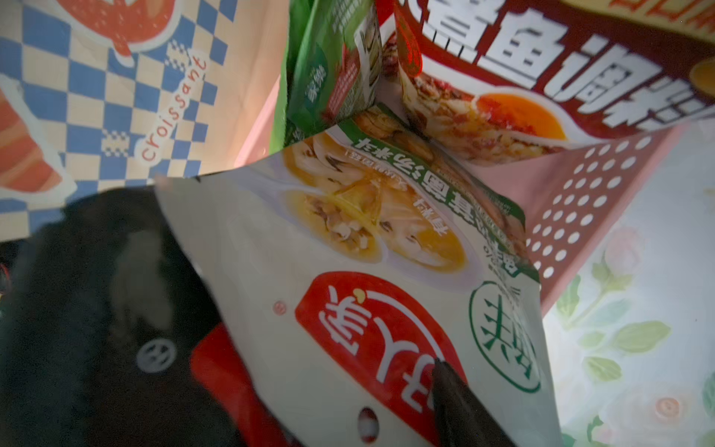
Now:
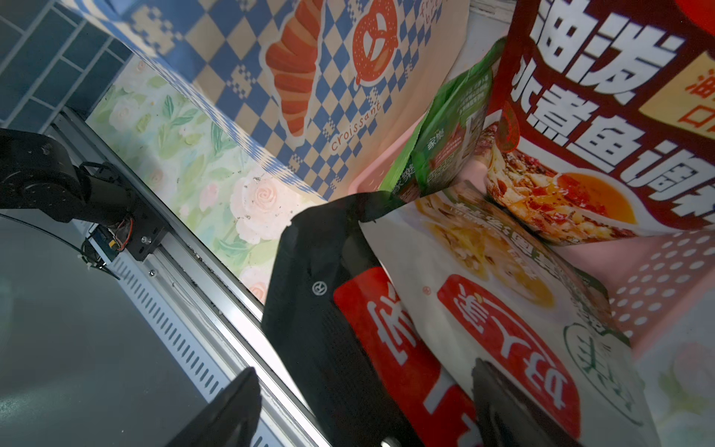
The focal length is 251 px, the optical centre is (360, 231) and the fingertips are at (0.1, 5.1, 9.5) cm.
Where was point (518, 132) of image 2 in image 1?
[418, 50]
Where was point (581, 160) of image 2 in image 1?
[497, 77]
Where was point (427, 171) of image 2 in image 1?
[323, 126]
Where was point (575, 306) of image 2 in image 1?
[487, 256]
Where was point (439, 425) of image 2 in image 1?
out of view
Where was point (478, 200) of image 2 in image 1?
[391, 131]
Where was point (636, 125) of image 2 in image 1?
[555, 20]
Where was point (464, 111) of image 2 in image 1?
[346, 26]
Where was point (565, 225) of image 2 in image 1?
[495, 149]
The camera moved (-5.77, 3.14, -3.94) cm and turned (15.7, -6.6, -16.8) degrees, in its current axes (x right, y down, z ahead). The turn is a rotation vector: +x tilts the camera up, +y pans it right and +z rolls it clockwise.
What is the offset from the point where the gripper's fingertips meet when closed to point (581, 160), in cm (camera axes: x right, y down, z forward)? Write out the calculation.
In image 1: (497, 77)
Lens distortion: small
Corrected for the turn = (497, 77) rotated by (-15.7, 6.6, 16.8) degrees = (550, 198)
Shift in y = 198 − 160 = 38 px
Pixels from centre = 198 − 231 = -33 px
Depth = (focal length × move down − pixels from centre × move ahead) ÷ shift = (251 × 3.14 − (-33) × (-3.94)) ÷ 38 = (788.14 − 130.02) ÷ 38 = 658.12 ÷ 38 = 17.3 cm
Right of the camera ≈ 15.3 cm
Down from the camera ≈ -4.6 cm
Offset = (right, down, depth) − fingertips = (15.3, -4.6, 17.3) − (0.1, 5.1, 9.5) = (15.2, -9.7, 7.8) cm
Is that point where the fingertips would close? no
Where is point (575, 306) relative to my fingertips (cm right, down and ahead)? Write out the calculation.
In image 1: (487, 256)
Lens distortion: small
Corrected for the turn = (487, 256) rotated by (-15.7, 6.6, 16.8) degrees = (514, 381)
Shift in y = 381 − 306 = 75 px
Pixels from centre = 381 − 231 = 150 px
Depth = (focal length × move down − pixels from centre × move ahead) ÷ shift = (251 × 3.14 − 150 × (-3.94)) ÷ 75 = (788.14 − (-591)) ÷ 75 = 1379.14 ÷ 75 = 18.4 cm
Right of the camera ≈ 15.8 cm
Down from the camera ≈ 5.1 cm
Offset = (right, down, depth) − fingertips = (15.8, 5.1, 18.4) − (0.1, 5.1, 9.5) = (15.7, 0.0, 8.9) cm
Is that point where the fingertips would close? no
